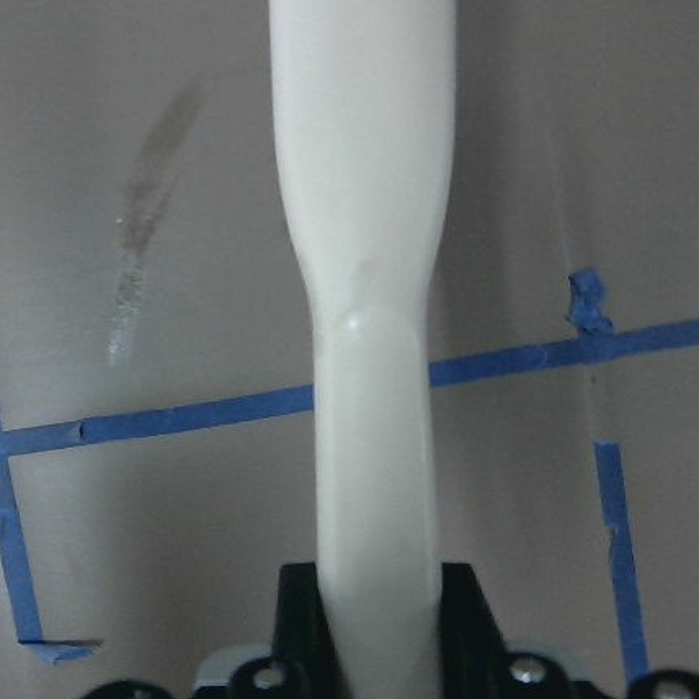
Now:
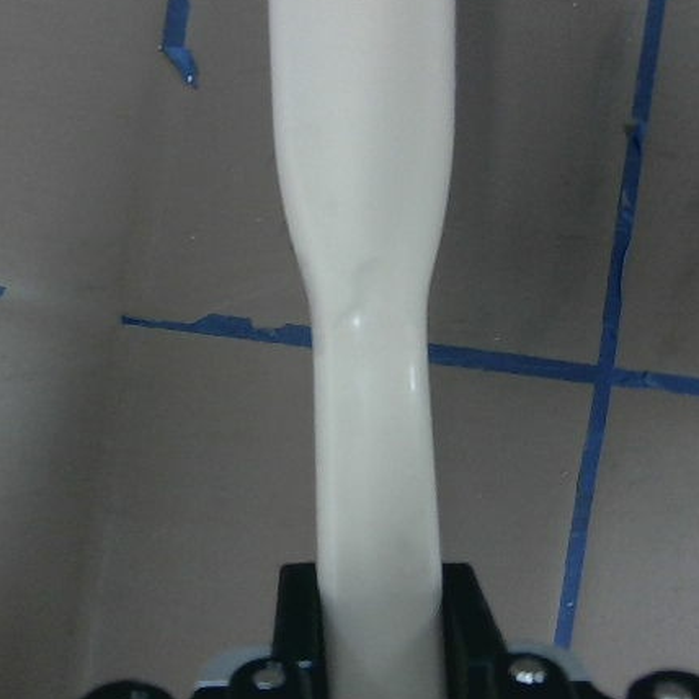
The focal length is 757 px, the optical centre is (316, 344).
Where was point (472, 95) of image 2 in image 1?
out of view
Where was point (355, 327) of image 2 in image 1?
moved
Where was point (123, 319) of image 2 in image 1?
out of view
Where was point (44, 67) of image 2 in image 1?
out of view
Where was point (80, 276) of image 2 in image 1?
out of view
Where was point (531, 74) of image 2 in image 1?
out of view
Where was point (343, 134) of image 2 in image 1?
moved
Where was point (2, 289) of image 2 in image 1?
out of view
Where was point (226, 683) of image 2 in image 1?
on the gripper
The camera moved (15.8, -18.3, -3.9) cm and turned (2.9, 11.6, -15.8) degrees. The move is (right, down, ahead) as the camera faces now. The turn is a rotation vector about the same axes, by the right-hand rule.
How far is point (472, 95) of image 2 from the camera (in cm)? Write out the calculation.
Match in image 1: out of view, so can't triangulate
Estimated depth ≈ 37.9 cm
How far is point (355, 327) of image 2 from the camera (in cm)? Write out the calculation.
Match in image 1: it moved, so can't triangulate
Estimated depth ≈ 14.3 cm
